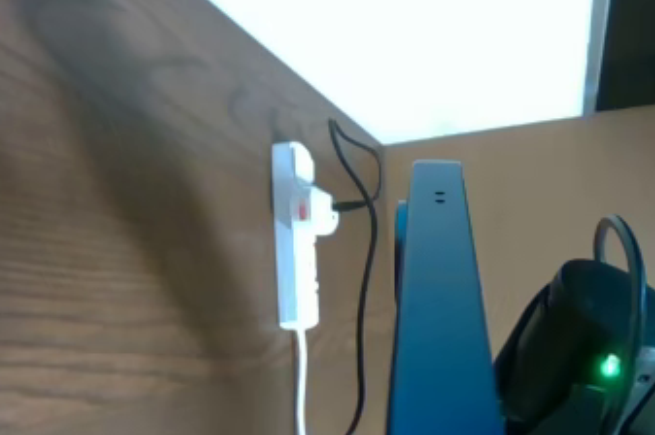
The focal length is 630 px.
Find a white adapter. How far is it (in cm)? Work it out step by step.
Location: (308, 220)
Edge pixels: (305, 148), (305, 329)
Apparent size = 329 - 148 = 181 px
Actual size ≈ 20.5 cm
Distance = focal length × actual size / apparent size = 630 × 20.5 / 181 = 71.4 cm
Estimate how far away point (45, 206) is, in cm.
38.4
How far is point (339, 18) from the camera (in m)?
0.668
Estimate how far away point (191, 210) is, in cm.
53.7
